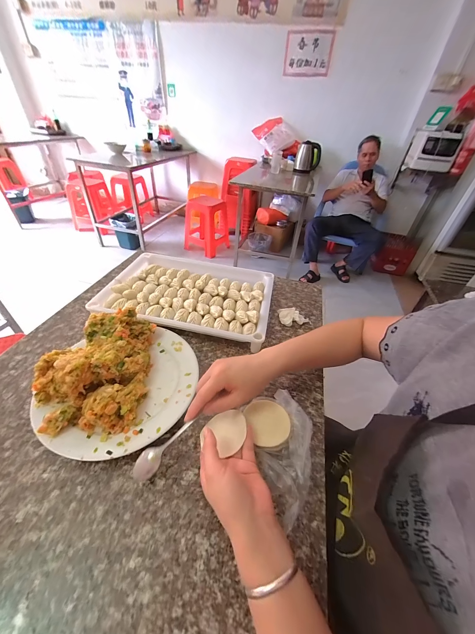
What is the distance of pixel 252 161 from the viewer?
2.287 meters

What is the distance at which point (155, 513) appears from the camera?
0.298 m

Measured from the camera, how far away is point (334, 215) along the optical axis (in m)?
2.222

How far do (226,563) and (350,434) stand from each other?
1.252 feet

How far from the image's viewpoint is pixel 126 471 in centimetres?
32.8

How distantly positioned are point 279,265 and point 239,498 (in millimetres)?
2059

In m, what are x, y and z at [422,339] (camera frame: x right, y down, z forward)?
(0.231, 0.028, 0.302)

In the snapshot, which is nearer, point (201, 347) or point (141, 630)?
point (141, 630)

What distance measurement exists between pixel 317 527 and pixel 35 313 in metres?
2.641

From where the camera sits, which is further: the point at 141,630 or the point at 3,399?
the point at 3,399

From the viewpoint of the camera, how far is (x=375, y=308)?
1.879 meters

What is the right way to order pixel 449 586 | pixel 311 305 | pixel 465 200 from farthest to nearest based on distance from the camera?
pixel 465 200
pixel 311 305
pixel 449 586

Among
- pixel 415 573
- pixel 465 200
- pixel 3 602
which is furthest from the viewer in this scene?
pixel 465 200

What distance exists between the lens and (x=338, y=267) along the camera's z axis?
2.200 m

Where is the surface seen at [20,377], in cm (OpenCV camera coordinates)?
(-37.8, 10.4, 41.8)

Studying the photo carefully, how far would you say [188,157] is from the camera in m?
2.463

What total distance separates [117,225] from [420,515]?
2446 millimetres

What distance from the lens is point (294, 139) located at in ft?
7.024

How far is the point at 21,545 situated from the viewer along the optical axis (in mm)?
268

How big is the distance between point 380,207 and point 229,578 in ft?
8.388

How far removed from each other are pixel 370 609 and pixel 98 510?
314 millimetres

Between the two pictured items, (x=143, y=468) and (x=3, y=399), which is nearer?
(x=143, y=468)

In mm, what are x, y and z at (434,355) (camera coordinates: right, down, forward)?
(223, 43, 271)
